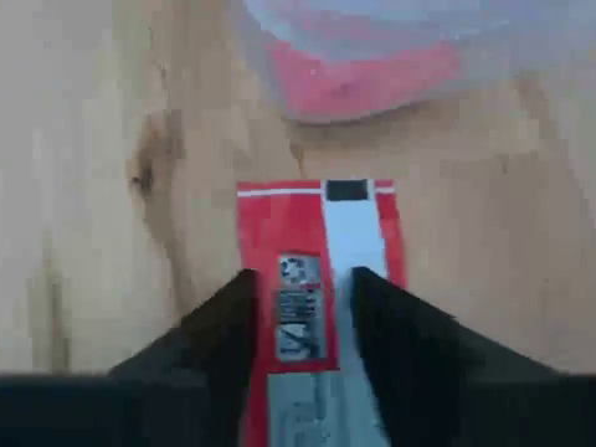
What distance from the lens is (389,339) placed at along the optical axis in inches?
3.28

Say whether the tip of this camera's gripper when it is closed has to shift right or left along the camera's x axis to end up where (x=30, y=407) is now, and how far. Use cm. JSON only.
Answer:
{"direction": "left", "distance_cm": 2.6}

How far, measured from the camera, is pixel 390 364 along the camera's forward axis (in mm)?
83

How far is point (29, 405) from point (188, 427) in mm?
18

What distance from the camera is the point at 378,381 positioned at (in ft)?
0.297

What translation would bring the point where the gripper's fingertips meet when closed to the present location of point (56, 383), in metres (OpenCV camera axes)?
(-0.024, -0.005, -0.077)

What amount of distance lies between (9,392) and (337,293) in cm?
7.8

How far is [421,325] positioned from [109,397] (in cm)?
5.8

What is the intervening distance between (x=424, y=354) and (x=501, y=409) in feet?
0.063

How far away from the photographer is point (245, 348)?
8.3 centimetres

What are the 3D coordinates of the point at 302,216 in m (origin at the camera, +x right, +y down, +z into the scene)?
(0.001, -0.002, 0.114)

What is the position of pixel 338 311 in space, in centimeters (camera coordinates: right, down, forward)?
(1.0, 2.2, 10.0)

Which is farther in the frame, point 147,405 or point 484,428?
point 484,428

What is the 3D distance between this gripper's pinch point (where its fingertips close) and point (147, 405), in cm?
7.7

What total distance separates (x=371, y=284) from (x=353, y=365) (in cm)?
2.0

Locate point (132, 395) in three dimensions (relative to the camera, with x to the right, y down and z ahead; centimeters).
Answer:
(-1.4, 1.5, 3.3)

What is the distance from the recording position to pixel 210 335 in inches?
2.69

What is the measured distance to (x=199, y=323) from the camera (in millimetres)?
72

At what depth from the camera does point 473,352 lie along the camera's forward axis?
66mm

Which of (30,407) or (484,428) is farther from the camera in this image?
(484,428)

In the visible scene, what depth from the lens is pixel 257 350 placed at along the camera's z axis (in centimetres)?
9.4

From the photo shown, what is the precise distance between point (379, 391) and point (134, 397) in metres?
0.070

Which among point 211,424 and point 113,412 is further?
point 211,424

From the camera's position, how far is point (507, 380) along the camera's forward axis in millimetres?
57
